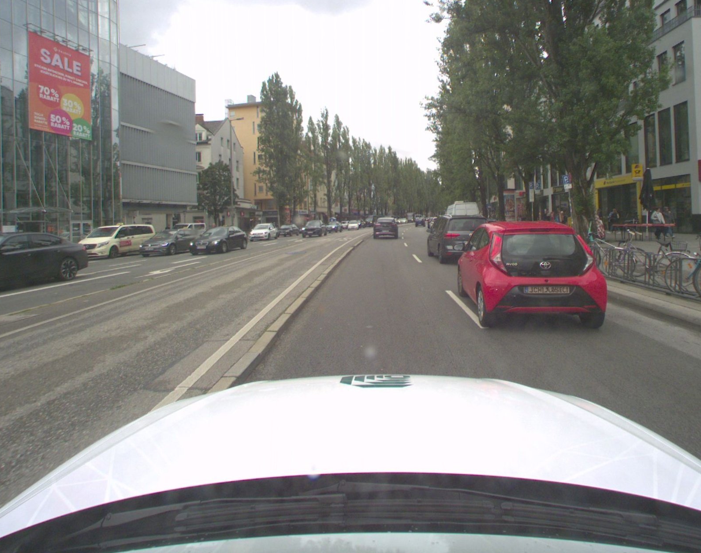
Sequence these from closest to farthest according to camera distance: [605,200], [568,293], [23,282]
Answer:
[568,293] < [23,282] < [605,200]

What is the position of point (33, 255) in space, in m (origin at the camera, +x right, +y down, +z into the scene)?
(-8.67, -0.64, 12.20)

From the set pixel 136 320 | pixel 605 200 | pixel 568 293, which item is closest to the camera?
pixel 568 293

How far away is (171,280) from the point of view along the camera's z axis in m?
10.9

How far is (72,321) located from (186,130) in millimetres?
52813

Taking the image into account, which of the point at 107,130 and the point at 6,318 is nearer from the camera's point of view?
the point at 6,318

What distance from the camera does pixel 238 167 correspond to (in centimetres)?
7872

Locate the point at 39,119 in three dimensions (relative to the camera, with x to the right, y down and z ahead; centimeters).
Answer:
(-2198, -1098, 2996)

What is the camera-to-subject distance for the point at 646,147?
1074 inches

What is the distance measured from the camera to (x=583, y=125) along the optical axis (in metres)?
17.9

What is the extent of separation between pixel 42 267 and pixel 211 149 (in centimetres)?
6012

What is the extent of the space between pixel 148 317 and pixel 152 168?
47.4m

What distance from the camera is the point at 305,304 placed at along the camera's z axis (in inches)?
301

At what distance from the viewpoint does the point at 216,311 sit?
22.7ft

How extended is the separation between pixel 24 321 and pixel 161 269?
8.85m

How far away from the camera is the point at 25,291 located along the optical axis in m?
11.4

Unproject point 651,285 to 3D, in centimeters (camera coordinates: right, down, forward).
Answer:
(608, 18, 848)

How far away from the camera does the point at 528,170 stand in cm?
2304

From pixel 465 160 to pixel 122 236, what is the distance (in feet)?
95.6

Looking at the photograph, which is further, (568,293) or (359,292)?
(359,292)

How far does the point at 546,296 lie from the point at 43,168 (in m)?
35.8

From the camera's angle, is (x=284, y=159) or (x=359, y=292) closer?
(x=359, y=292)

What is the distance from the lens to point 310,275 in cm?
1081
